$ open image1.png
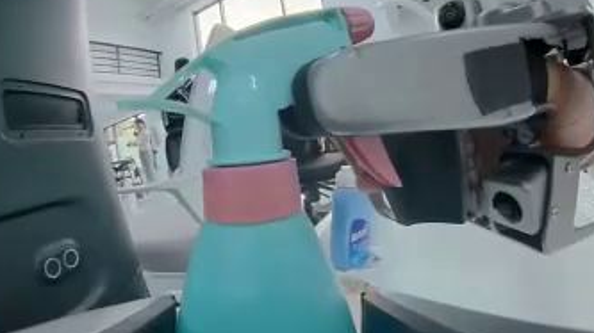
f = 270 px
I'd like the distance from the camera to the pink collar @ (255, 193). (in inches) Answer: 3.8 inches
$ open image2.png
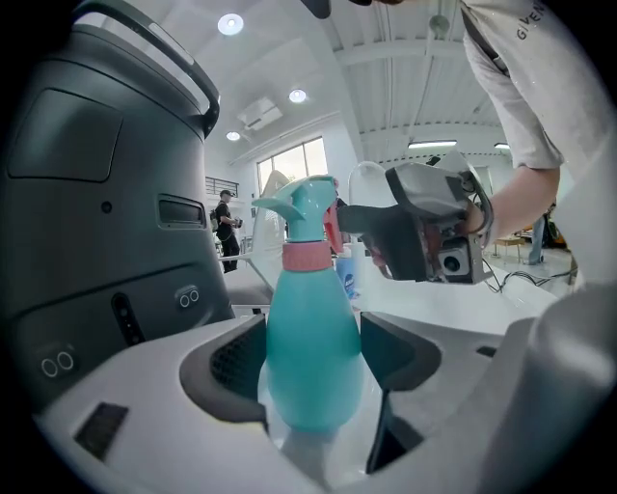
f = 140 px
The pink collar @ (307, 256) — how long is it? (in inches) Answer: 1.3 inches
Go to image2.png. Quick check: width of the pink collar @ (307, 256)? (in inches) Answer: 0.8 inches
